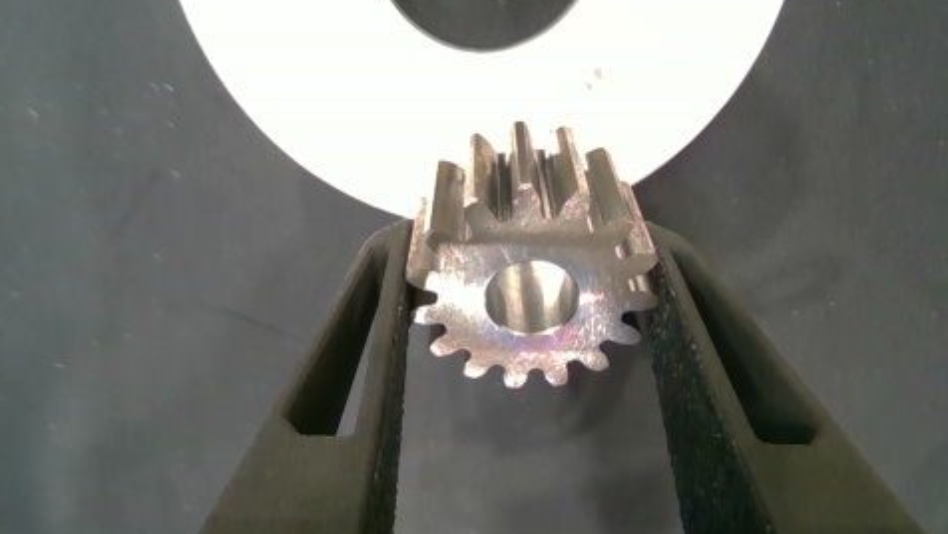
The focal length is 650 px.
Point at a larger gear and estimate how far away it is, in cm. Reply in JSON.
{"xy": [530, 254], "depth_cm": 10.0}
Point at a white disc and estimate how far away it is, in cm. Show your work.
Pixel: (365, 96)
Edge pixels: (212, 61), (751, 61)
Span in the image = 751 - 212 = 539 px
Actual span ≈ 12.7 cm
Distance from the camera = focal length * actual span / span in the image = 650 * 12.7 / 539 = 15.3 cm
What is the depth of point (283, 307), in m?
0.185
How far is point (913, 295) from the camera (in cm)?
19.0
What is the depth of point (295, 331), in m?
0.189
